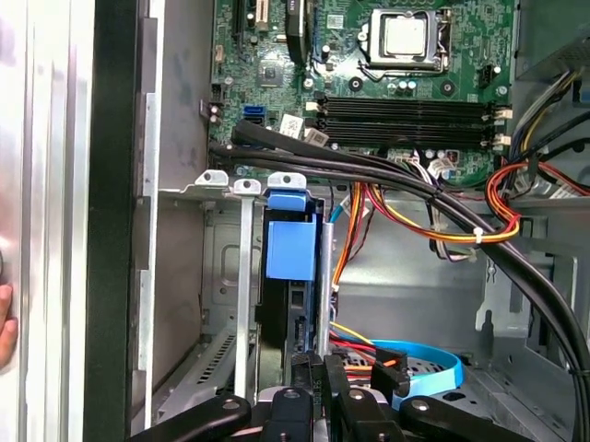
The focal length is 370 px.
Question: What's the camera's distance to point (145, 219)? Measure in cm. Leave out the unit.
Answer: 15.8

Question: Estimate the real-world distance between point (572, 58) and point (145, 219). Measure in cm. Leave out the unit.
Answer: 31.1

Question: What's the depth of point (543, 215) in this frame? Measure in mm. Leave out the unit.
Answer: 249

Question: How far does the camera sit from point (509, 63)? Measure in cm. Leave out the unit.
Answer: 29.6

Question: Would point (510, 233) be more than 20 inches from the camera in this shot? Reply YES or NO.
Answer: NO.

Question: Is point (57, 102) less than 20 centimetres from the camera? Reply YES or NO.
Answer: NO.

